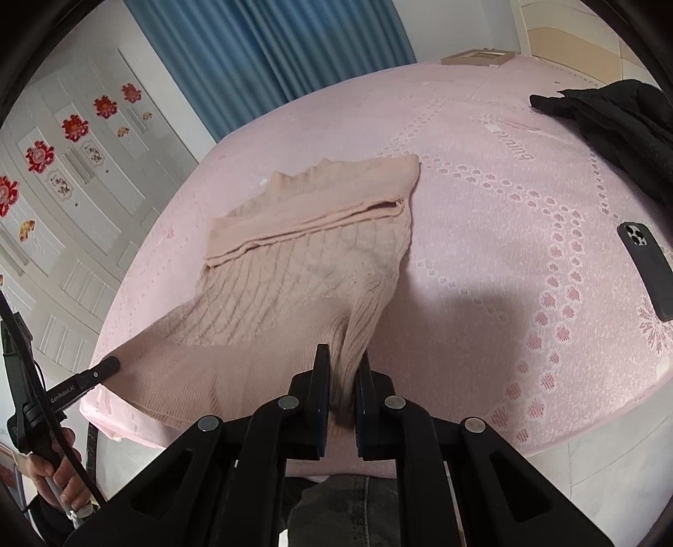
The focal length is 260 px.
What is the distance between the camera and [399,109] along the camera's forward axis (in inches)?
23.21

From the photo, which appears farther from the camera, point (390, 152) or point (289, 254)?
point (390, 152)

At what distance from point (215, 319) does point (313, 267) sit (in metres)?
0.161

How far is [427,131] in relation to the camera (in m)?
0.464

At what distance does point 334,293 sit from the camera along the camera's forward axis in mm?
297

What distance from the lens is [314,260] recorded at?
0.347 m

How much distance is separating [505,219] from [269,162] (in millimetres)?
629

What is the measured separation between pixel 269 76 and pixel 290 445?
236.5 cm

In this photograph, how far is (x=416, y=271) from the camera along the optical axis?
0.296 meters

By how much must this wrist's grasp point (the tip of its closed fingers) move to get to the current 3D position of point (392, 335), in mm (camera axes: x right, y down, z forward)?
(51, 14, 128)

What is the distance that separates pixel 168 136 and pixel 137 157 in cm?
52.3

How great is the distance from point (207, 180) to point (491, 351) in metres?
1.041

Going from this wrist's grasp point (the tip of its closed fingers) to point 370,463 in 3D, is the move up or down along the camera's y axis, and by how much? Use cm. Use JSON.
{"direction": "down", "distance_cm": 12.0}

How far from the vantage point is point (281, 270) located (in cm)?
35.5

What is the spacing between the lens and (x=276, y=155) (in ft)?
2.245

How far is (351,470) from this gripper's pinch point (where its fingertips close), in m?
0.143

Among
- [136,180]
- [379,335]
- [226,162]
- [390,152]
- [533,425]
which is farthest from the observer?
[136,180]

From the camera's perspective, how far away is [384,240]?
1.094 feet

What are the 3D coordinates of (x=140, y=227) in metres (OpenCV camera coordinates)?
(-1.536, -0.445, 1.497)

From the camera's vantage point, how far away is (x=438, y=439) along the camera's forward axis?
0.064 meters

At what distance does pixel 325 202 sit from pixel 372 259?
15.0 centimetres

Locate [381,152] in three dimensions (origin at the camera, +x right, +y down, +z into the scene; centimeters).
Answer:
(8.0, -26.6, 46.3)

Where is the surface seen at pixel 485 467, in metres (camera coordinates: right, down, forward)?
(0.038, 0.048, 0.048)

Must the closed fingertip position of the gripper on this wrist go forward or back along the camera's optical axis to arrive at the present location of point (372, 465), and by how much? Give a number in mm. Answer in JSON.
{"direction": "forward", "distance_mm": 57}

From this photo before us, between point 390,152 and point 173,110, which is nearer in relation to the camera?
point 390,152

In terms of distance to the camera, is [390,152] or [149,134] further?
[149,134]

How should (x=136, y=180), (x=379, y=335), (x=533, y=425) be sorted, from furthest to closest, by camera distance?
(x=136, y=180), (x=379, y=335), (x=533, y=425)
